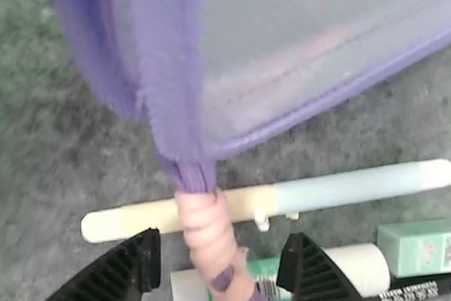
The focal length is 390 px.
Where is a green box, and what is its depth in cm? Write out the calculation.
Pixel: (417, 247)
Edges: (419, 222), (423, 274)
Size in pixels = √((423 − 419)² + (274 − 222)²) = 52 px
Actual size ≈ 2.2 cm
Distance = focal length × actual size / size in pixels = 390 × 2.2 / 52 = 16.5 cm
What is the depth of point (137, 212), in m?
0.15
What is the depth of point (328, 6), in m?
0.15
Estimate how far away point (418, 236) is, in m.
0.16
